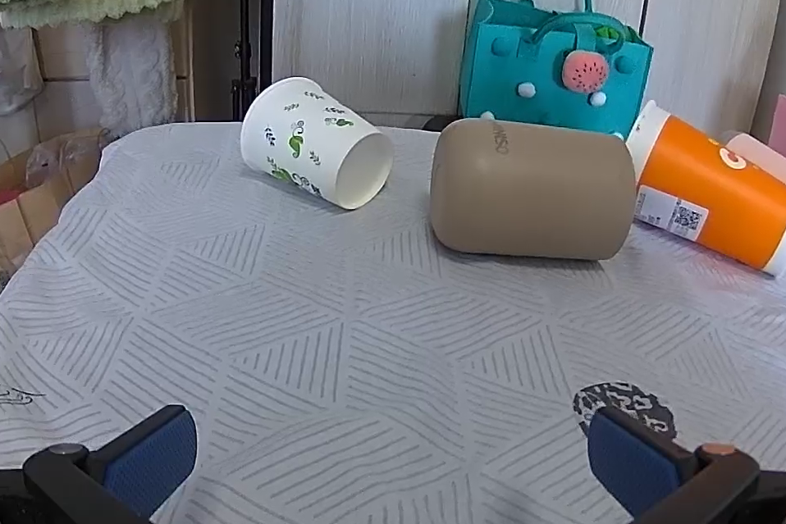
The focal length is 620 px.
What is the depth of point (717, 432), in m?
0.241
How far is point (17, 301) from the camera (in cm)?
26.5
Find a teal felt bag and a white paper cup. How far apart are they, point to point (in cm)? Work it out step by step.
Teal felt bag: pixel (522, 60), depth ≈ 87.6 cm
White paper cup: pixel (298, 134), depth ≈ 36.5 cm
Gap across the image ≈ 35.2 cm
Depth gap = 87.6 - 36.5 = 51.1 cm
Distance = √(gap across the image² + depth gap²) = √(35.2² + 51.1²) = 62.1 cm
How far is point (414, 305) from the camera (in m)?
0.304
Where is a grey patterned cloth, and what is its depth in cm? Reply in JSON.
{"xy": [389, 400], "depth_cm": 24.5}
